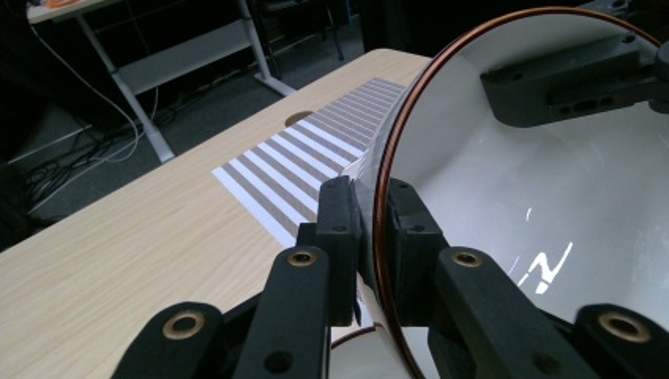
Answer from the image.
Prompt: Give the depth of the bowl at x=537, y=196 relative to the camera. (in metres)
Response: approximately 0.162 metres

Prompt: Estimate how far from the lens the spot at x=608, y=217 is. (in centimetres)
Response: approximately 15.5 centimetres

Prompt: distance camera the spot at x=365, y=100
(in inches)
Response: approximately 20.1 inches

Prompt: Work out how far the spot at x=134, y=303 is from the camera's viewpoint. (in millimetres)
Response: approximately 316 millimetres

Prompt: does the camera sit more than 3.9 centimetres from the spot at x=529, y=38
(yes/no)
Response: yes

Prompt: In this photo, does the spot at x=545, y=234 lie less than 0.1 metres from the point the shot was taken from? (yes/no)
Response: no

